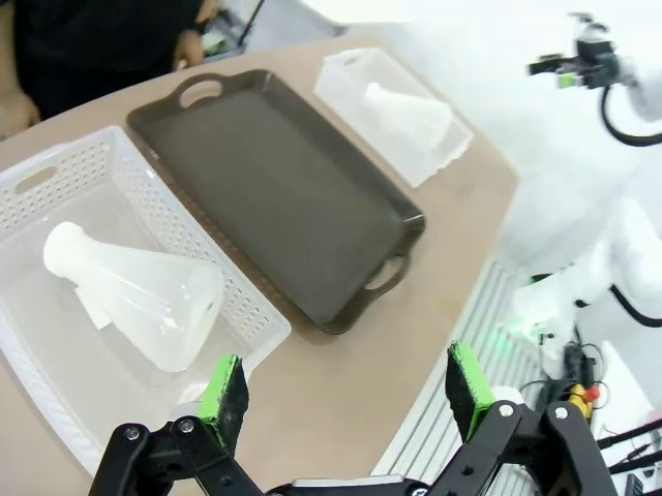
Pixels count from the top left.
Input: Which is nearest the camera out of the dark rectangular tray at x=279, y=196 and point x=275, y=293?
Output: point x=275, y=293
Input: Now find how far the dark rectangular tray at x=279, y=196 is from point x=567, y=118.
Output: approximately 1357 mm
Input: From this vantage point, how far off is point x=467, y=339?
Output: approximately 742 mm
